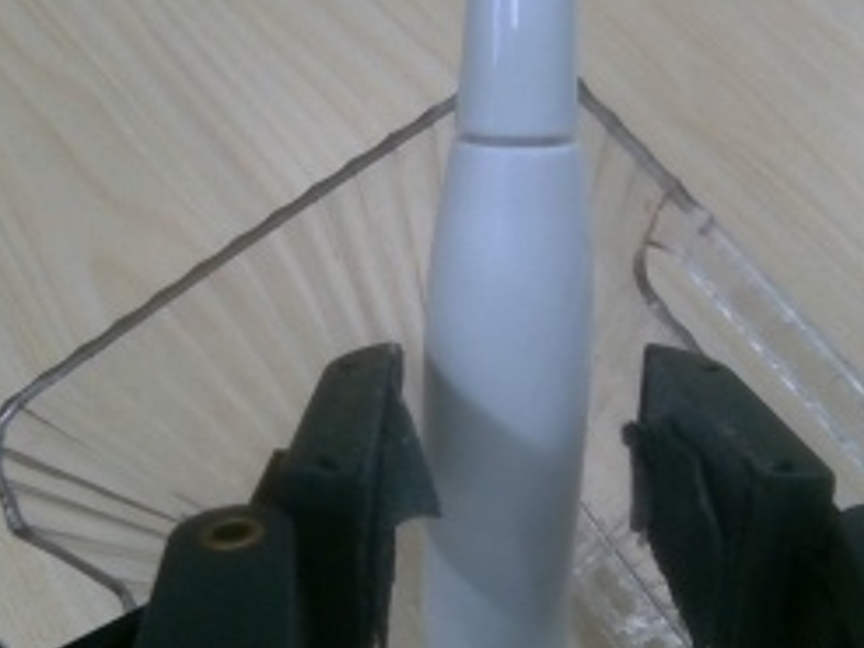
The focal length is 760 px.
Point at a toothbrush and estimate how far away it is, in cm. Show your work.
Pixel: (508, 253)
Endpoints: (427, 352), (588, 354)
Size in the image = sqrt((588 - 427)^2 + (354 - 352)^2) = 161 px
Physical size: about 1.8 cm
Distance = focal length * physical size / size in the image = 760 * 1.8 / 161 = 8.5 cm
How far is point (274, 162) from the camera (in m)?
0.235
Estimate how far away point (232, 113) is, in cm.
24.2
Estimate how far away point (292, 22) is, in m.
0.256
